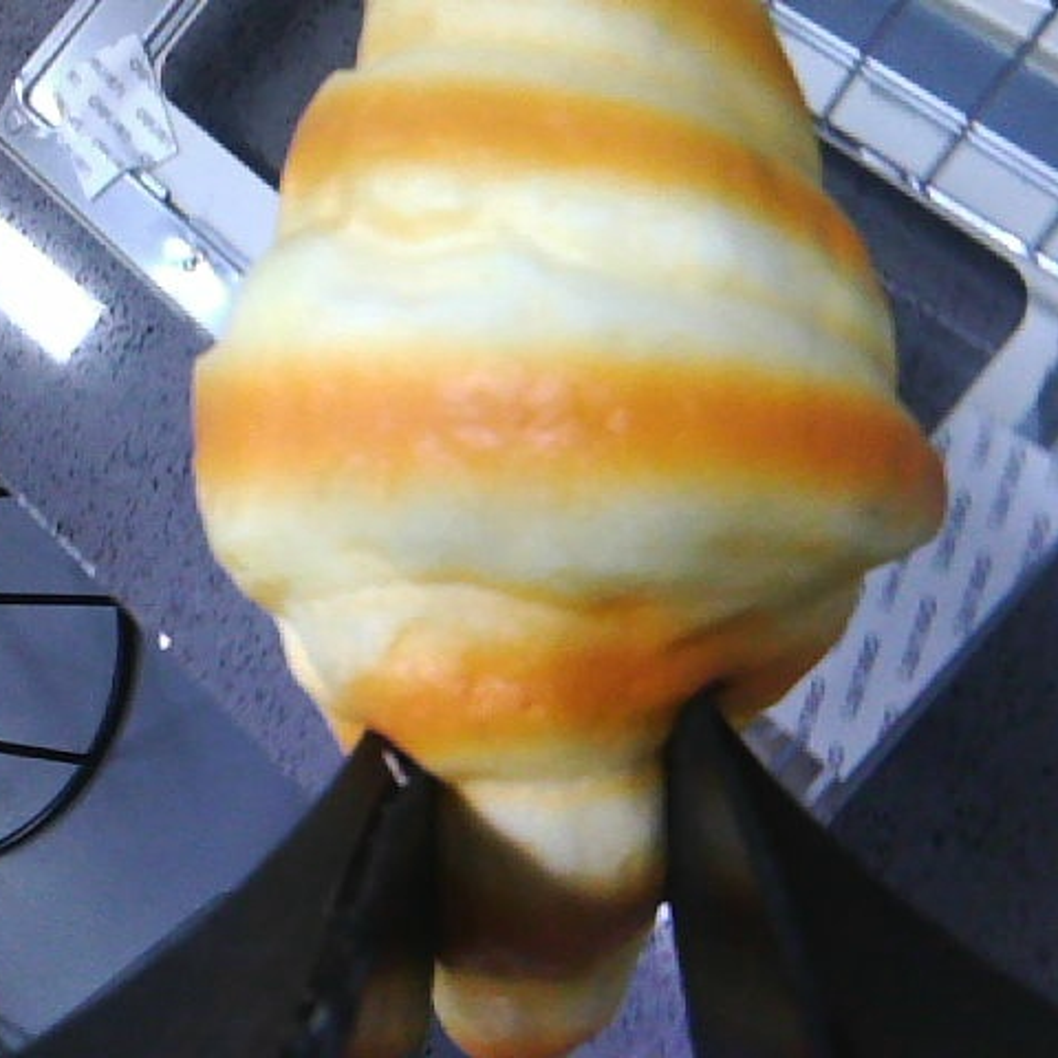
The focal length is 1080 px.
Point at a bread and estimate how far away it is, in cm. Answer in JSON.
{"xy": [563, 452], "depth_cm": 9.2}
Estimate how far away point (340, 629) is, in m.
0.102
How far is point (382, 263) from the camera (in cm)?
10.0
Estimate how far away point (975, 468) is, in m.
0.225
